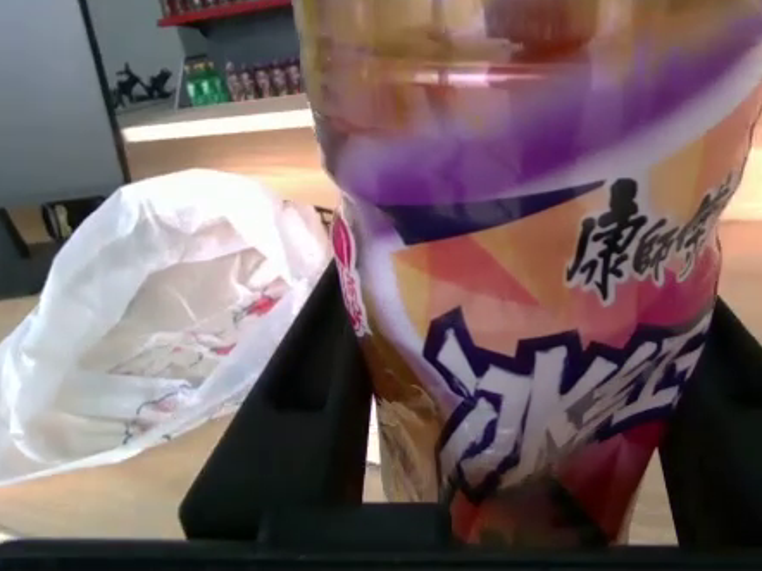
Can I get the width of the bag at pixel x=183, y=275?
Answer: 29.9 cm
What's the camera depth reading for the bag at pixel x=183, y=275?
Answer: 62.8 cm
